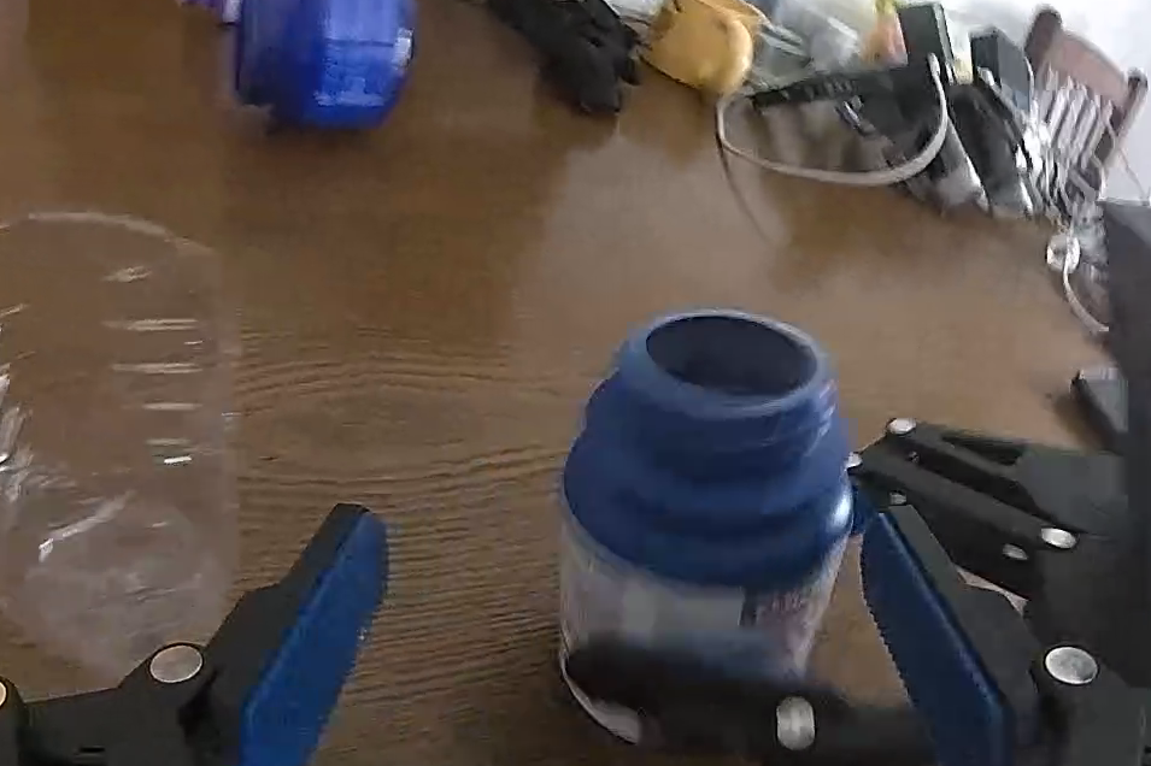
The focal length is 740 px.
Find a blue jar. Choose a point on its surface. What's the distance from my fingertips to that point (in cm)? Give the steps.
Where the fingertips would meet: pixel (620, 513), depth ≈ 13.1 cm
Blue jar: pixel (703, 488), depth ≈ 13.4 cm
Ahead = object depth - fingertip depth = 13.4 - 13.1 = 0.3 cm
Right of the fingertips ≈ 1.5 cm
Down from the fingertips ≈ -0.4 cm
Straight-line distance = √(ahead² + right² + down²) = √(0.3² + 1.5² + (-0.4)²) = 1.6 cm
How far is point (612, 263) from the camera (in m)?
0.349
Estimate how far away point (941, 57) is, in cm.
54.6
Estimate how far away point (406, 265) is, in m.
0.294
